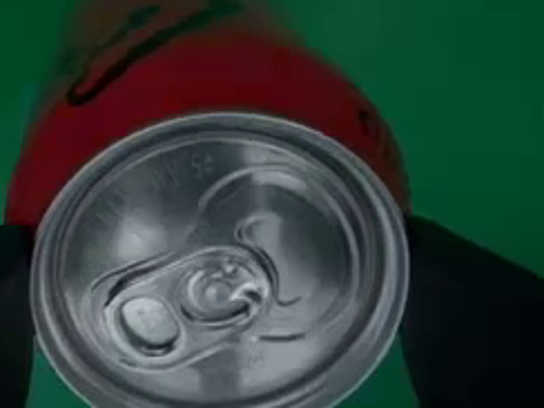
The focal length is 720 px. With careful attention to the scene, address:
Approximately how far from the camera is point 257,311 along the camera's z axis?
10.4 cm

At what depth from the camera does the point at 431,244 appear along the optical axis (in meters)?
0.10

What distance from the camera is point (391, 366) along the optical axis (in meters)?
0.28

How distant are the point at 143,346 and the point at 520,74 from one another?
0.17 m

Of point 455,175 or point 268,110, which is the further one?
point 455,175

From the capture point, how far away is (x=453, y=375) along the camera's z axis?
0.09 meters

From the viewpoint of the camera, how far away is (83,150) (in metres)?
0.09

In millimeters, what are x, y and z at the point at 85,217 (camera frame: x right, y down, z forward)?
(-25, 2, 95)

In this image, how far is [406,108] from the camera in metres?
0.23

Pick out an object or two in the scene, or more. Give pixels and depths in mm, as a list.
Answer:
- red can [206,228]: 99 mm

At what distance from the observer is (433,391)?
3.80 inches

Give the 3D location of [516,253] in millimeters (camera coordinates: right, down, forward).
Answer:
(80, 16, 265)

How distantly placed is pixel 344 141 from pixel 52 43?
0.445 feet

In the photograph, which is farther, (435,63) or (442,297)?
(435,63)

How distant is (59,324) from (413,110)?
0.529 feet

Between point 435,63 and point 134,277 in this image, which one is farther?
point 435,63

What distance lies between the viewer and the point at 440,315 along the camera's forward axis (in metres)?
0.09
